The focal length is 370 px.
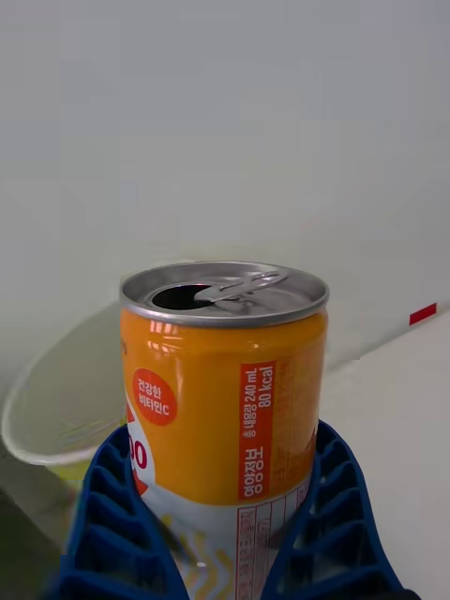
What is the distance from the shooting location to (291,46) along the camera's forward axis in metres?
0.313

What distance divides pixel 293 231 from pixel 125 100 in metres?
0.204

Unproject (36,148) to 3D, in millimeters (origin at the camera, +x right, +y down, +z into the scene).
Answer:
(-154, -125, 300)

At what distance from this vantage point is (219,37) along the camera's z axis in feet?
0.978

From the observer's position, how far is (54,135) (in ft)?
0.983

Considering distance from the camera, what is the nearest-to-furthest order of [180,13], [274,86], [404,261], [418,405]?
[180,13], [274,86], [418,405], [404,261]

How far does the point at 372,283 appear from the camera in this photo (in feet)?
1.501

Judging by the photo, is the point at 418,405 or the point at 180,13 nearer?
the point at 180,13

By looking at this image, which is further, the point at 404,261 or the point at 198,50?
the point at 404,261

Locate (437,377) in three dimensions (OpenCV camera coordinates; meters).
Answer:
(0.246, 0.088, 0.421)

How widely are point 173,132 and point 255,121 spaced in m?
0.076

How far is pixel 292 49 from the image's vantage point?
315 mm

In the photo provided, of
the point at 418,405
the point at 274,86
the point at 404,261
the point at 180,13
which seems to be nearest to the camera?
the point at 180,13

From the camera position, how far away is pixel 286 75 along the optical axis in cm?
32.3

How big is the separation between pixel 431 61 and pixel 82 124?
1.085 feet

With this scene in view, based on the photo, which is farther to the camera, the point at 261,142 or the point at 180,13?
the point at 261,142

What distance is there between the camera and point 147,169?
0.329 metres

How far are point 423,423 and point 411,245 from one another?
0.207 meters

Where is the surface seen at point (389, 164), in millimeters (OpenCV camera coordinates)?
(177, -145, 389)

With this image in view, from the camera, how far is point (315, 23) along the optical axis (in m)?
0.310

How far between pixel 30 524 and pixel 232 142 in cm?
46.9

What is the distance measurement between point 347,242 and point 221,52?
231 mm

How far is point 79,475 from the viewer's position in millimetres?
231
